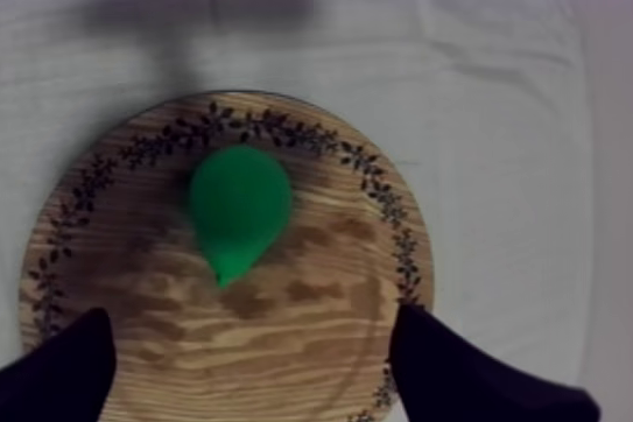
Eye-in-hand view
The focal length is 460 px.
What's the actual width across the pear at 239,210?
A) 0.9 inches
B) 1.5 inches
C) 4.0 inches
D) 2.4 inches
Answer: D)
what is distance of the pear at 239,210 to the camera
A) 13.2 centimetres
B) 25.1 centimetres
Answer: B)
